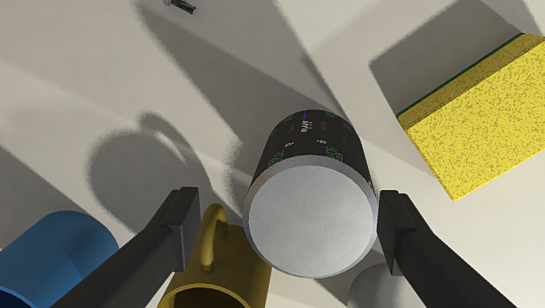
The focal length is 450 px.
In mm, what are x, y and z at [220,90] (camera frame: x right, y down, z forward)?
(-38, -47, 334)

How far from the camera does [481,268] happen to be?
0.360 meters

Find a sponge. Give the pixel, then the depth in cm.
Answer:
(495, 114), 28.3 cm

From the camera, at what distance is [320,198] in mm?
234

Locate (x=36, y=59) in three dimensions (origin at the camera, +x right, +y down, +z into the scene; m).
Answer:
(-0.174, -0.070, 0.341)

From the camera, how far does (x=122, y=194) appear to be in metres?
0.371

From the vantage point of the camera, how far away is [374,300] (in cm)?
31.9

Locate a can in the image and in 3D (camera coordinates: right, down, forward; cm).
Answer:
(311, 197), at (2.0, 2.3, 23.5)

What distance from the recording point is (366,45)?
12.32 inches

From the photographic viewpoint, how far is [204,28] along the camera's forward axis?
321 millimetres

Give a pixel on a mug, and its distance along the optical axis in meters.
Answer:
[221,274], 0.305 meters

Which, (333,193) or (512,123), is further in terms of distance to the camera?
(512,123)

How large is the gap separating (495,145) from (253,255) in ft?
0.614

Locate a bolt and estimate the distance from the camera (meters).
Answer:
(178, 2), 0.310 meters

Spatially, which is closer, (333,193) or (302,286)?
(333,193)

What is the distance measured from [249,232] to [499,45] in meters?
0.212

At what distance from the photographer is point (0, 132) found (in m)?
0.364

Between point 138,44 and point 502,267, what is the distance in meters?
0.329

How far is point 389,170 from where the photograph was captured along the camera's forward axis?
34.1cm

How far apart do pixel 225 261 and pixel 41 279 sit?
0.121 m

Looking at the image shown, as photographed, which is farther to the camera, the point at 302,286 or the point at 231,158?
the point at 302,286
